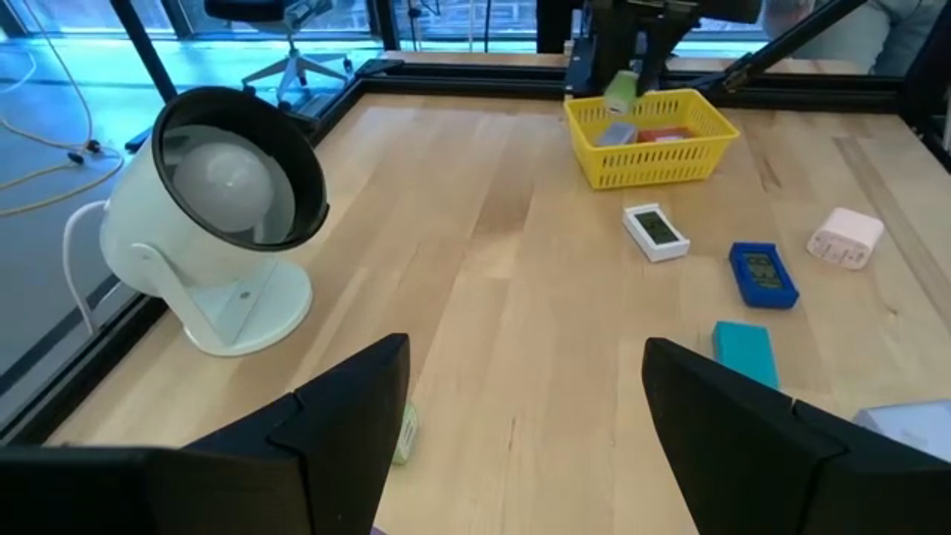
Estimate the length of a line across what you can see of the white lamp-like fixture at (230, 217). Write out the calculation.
True span: about 15.2 cm
Edges: (173, 311), (289, 122)
Span in pixels = sqrt((289 - 173)^2 + (311 - 122)^2) = 222 px
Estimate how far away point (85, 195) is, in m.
2.22
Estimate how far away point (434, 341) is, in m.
0.37
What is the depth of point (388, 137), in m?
0.62
